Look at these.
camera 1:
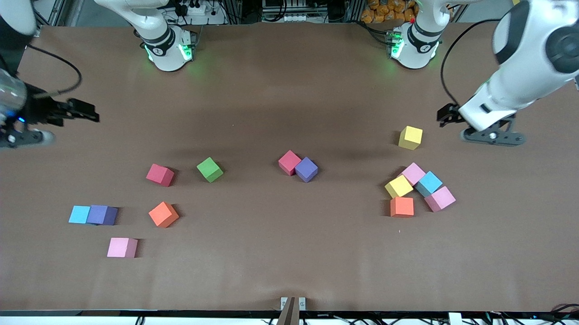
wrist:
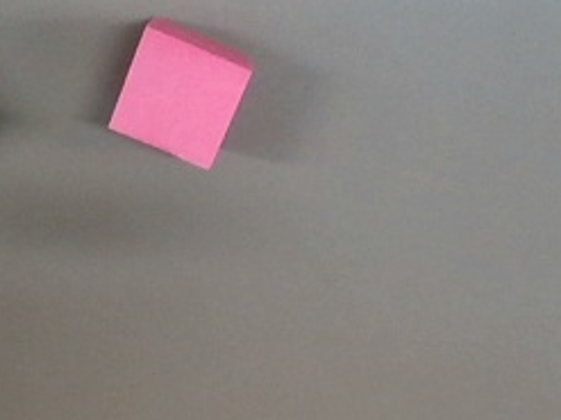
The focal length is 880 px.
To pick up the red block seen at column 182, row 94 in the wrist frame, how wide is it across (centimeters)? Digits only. 6.3
